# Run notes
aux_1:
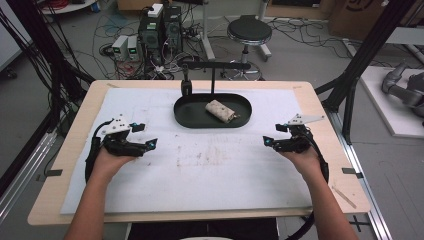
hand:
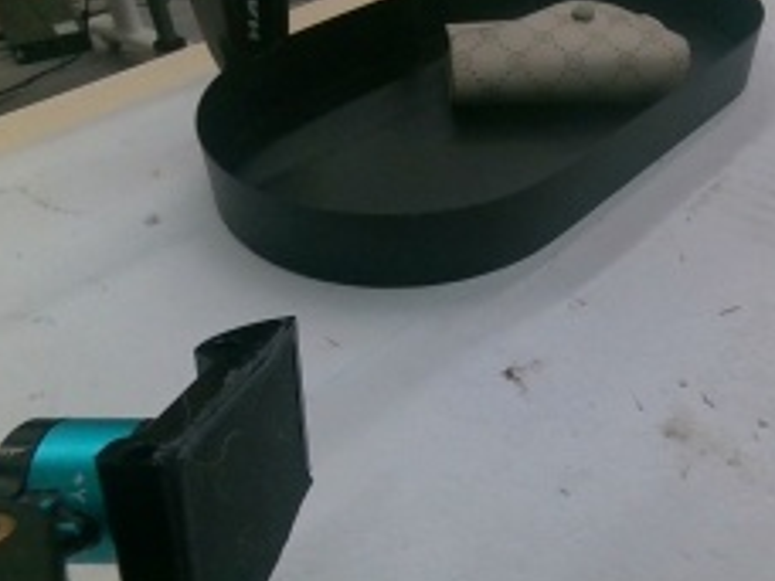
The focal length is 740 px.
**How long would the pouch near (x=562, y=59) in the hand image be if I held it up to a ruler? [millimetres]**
105

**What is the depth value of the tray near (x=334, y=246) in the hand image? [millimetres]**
242

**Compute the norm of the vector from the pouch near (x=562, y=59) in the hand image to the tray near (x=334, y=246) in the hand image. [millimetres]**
150

